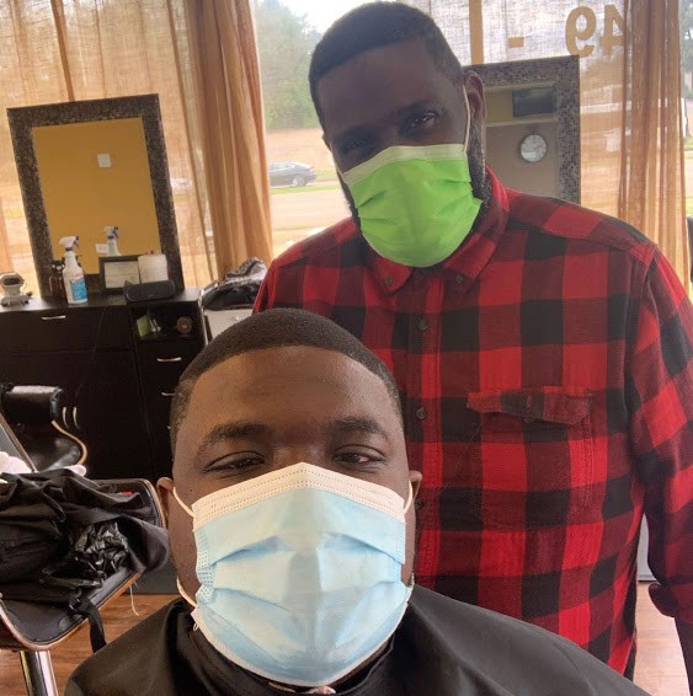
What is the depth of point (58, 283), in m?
3.314
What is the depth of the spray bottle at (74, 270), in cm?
319.7
